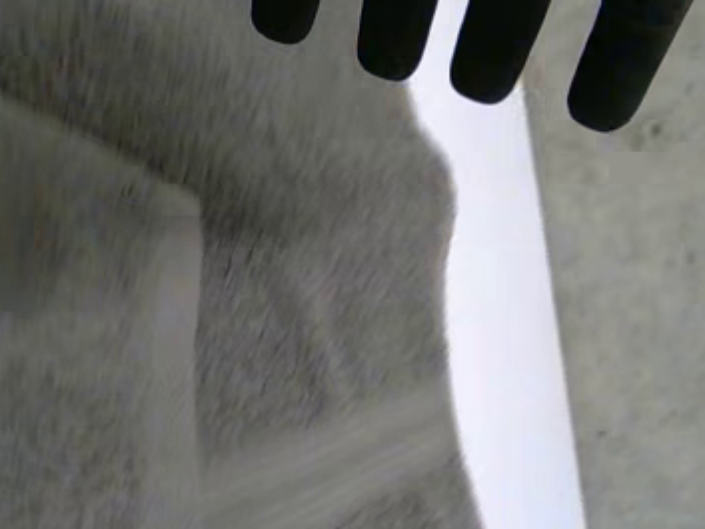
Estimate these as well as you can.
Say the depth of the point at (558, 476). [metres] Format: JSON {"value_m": 0.487}
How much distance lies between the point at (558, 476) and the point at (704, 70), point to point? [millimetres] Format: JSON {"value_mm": 260}
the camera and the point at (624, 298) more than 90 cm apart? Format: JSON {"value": false}
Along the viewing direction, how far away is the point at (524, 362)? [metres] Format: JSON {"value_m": 0.464}
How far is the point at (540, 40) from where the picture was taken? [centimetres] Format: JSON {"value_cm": 54.4}
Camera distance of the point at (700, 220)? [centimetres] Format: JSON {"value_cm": 49.2}
